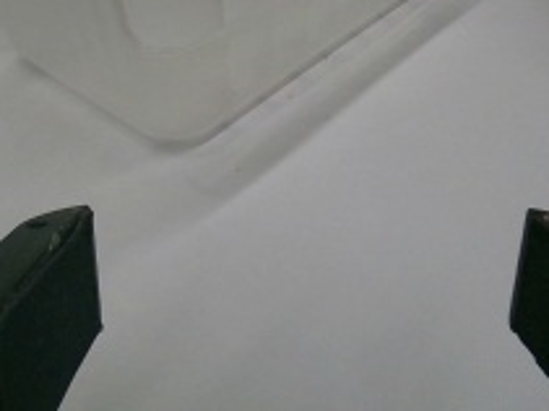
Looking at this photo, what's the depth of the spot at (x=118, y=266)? Looks like 197 mm.
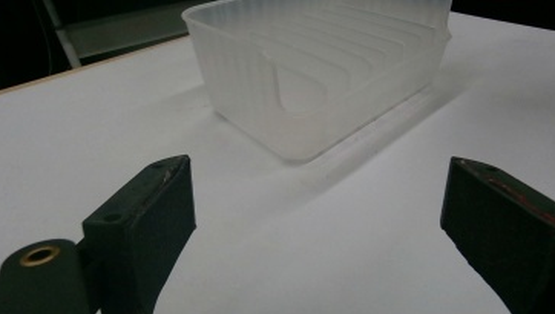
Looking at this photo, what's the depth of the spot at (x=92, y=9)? Looks like 1532 mm.
